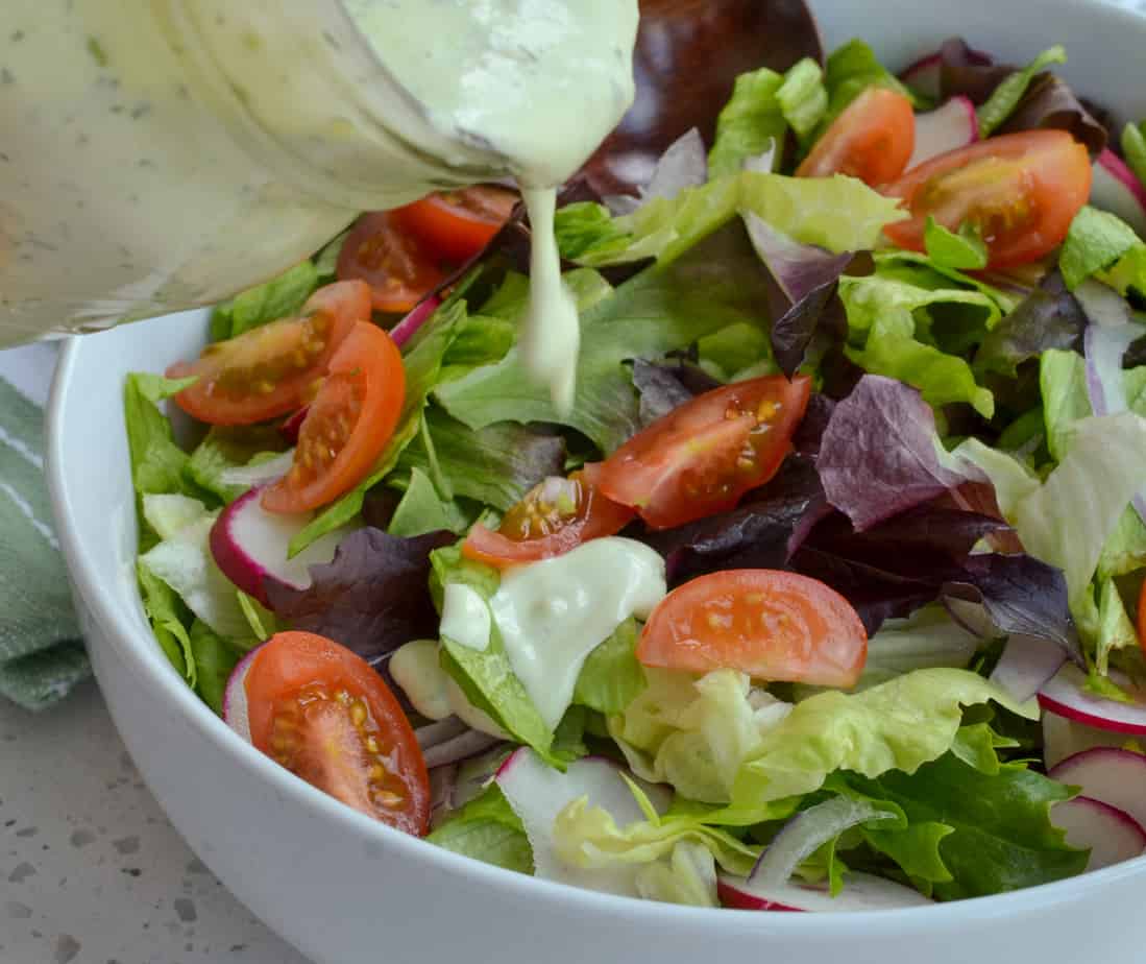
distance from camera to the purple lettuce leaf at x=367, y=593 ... 405mm
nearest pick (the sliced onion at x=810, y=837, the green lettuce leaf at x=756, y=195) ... the sliced onion
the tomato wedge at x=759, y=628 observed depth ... 384mm
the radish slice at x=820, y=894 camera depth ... 362mm
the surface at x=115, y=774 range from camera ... 431mm
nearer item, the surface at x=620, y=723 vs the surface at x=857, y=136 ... the surface at x=620, y=723
